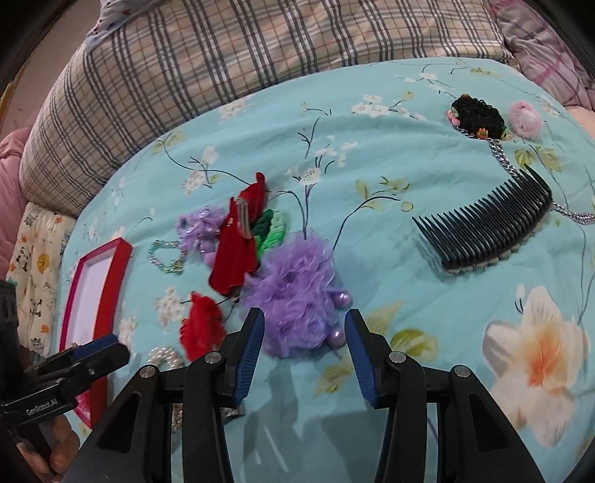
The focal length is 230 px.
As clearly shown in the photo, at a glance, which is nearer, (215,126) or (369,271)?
(369,271)

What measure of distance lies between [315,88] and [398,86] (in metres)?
0.121

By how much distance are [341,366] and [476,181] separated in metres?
0.171

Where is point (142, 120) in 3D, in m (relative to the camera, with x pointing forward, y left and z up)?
(0.310, 0.313, 0.263)

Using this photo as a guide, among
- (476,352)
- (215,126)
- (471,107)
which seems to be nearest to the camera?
(476,352)

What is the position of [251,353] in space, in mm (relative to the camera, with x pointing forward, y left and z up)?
(91, 22, -42)

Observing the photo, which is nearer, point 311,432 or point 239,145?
point 311,432

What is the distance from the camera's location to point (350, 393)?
0.368ft

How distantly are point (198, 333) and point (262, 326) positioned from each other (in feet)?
0.246

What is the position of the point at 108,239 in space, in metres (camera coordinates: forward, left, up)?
(0.315, 0.363, 0.030)

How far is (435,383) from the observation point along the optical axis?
0.065m

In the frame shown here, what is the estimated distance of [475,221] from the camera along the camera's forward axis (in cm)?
12.3

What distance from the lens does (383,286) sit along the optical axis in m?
0.136

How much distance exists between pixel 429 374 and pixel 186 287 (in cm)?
22.9

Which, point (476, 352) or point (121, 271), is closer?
point (476, 352)

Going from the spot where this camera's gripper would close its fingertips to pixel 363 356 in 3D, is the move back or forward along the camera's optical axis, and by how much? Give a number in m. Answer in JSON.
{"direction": "back", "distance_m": 0.046}

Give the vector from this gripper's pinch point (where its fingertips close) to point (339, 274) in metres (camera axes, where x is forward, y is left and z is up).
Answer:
(0.025, -0.024, 0.023)

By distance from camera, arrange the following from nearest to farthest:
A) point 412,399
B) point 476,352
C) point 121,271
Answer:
1. point 412,399
2. point 476,352
3. point 121,271

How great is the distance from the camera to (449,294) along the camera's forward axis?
0.115 meters

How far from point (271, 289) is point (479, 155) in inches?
8.27

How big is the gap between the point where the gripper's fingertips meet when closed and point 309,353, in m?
0.026

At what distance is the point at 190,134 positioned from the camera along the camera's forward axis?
0.314 metres

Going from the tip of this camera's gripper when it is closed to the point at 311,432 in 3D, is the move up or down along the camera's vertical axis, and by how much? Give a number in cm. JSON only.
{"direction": "down", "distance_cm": 7.1}

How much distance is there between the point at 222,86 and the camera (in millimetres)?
303

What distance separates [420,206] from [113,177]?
0.575m

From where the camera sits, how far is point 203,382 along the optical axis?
0.208 feet

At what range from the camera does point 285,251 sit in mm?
145
